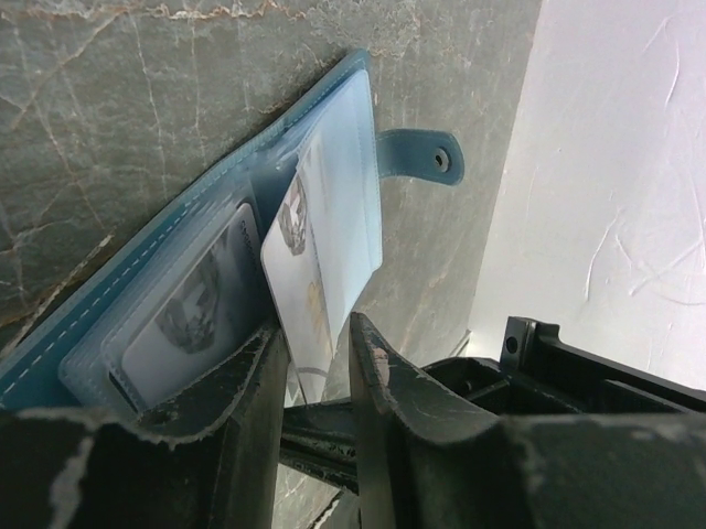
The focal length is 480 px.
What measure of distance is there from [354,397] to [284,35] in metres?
0.104

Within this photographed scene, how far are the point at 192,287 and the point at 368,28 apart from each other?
0.431 ft

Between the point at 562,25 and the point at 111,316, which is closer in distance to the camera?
the point at 111,316

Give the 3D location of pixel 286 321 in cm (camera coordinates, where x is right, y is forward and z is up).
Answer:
(-1.9, 13.6, -1.6)

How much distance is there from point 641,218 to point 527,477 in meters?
0.675

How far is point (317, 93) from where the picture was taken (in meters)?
0.145

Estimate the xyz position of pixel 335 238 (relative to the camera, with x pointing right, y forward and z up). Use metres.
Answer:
(-0.006, 0.170, 0.009)

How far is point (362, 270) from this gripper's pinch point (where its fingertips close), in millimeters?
63

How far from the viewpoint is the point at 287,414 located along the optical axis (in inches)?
5.74

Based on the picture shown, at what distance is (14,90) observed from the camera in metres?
0.074

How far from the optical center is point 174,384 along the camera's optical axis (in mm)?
104

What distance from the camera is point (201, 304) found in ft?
0.363

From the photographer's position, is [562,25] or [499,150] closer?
[499,150]

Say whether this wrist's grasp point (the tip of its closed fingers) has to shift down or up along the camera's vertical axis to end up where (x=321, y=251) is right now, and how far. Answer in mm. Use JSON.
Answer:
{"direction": "up", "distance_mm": 23}

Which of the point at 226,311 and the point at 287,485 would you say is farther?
the point at 287,485

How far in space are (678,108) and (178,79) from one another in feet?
2.137

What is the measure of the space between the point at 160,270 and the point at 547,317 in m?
0.645

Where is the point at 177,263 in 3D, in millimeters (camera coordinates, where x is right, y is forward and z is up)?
(-38, 101, 0)

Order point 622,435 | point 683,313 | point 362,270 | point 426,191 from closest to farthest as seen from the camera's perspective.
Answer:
point 622,435 → point 362,270 → point 426,191 → point 683,313

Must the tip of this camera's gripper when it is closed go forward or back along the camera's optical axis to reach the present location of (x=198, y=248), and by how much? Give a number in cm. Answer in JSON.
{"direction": "back", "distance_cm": 4.2}

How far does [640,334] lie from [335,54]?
61.2 centimetres

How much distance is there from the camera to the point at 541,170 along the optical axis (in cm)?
64.4

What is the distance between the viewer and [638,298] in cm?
62.2

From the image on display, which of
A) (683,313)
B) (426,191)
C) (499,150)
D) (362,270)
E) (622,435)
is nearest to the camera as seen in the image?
(622,435)

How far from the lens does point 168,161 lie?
107 mm

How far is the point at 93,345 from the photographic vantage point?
8.6cm

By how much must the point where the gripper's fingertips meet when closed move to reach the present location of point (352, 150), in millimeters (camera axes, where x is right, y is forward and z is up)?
(12, 22, 60)
